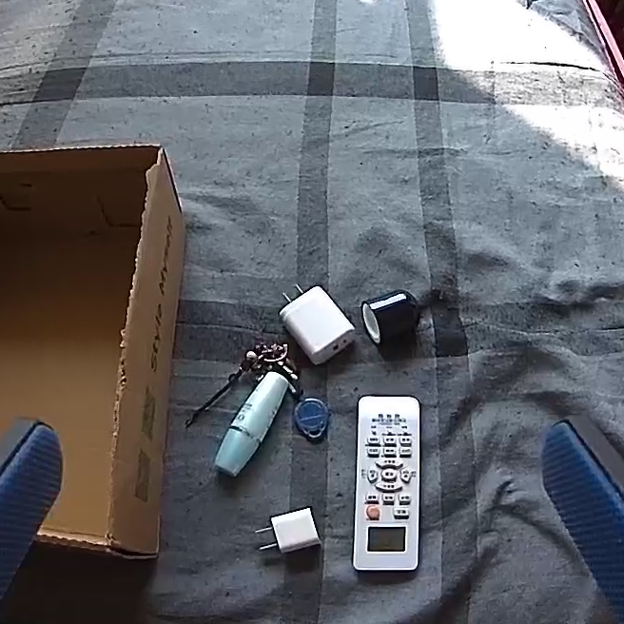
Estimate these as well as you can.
1. Would a ruler show the large white charger as wider than 3 cm?
A. No
B. Yes
B.
2. what depth is the large white charger at
A. 23.8 cm
B. 47.1 cm
B.
3. How far is the blue key fob from where the picture was taken?
A. 67.1 cm
B. 20.1 cm
C. 30.0 cm
D. 44.9 cm
D.
4. Depth of the white remote from the viewer?
A. 79.0 cm
B. 152.0 cm
C. 41.1 cm
D. 21.4 cm
C.
5. Is the small dark cylinder nearer to the camera than the small white plug, or the other way round?
A. the small white plug
B. the small dark cylinder
A.
